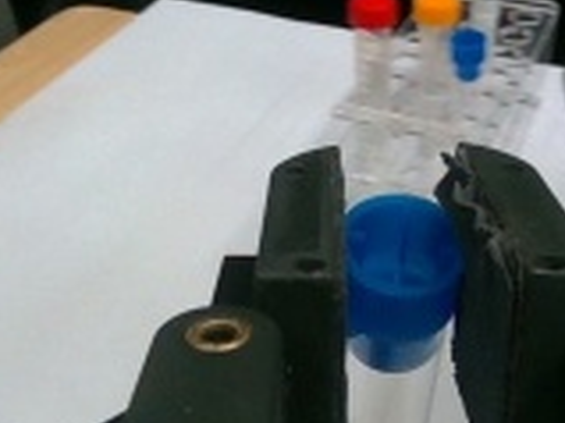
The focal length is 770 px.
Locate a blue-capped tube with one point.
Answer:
(403, 296)

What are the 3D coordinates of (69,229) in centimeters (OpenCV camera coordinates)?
(-11.7, 1.0, 43.4)

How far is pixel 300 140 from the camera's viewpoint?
1.596 feet

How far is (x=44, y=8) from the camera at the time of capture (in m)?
1.544

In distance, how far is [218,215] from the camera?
0.435 m

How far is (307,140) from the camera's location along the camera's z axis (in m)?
0.486

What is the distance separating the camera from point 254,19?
61.3cm

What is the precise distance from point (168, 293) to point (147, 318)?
0.059ft

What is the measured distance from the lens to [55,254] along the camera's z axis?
420 mm

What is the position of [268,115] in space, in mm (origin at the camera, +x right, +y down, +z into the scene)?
(-9, -63, 509)

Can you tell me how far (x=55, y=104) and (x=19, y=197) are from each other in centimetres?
10.0

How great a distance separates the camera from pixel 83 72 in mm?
568

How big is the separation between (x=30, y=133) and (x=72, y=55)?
0.133m

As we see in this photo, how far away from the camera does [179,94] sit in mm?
536
